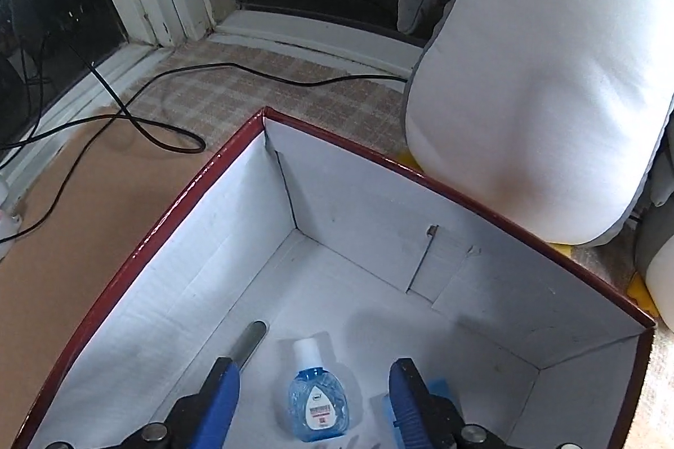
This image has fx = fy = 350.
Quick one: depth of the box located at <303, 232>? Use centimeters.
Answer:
22.4cm
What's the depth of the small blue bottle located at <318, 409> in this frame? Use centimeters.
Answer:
16.7cm
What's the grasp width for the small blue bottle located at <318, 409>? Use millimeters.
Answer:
28mm
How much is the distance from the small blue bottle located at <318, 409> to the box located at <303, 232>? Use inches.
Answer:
4.4in
